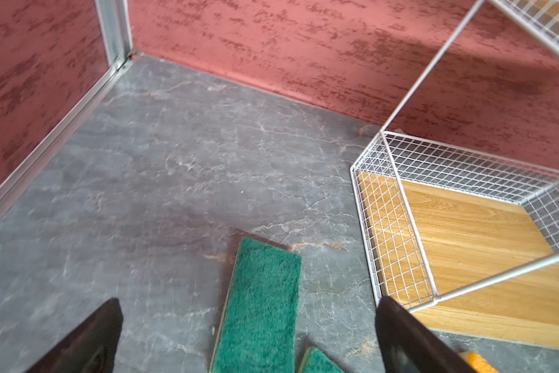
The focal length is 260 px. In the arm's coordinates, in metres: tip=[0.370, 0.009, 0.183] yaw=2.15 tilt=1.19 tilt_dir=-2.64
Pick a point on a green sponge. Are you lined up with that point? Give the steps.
Green sponge: pixel (257, 315)
Where the gripper would land if it went straight down: (208, 365)
Offset right in the picture ~ 0.041 m
Offset up in the picture ~ 0.035 m
Picture right, in the arm's axes = (cos(yaw), sin(yaw)) = (cos(2.15), sin(2.15)) = (-0.547, 0.837)
Picture up, in the arm's axes = (-sin(yaw), cos(yaw)) = (-0.837, -0.547)
Move = offset right * picture right + offset up * picture up = 0.041 * (-0.547, 0.837) + 0.035 * (-0.837, -0.547) = (-0.052, 0.015) m
Goal = tip + move = (0.370, 0.009) + (-0.052, 0.015) = (0.318, 0.024) m
Distance to move = sqrt((-0.052)**2 + 0.015**2) = 0.054 m
Lined up (within 0.02 m)? 0.054 >= 0.02, so no
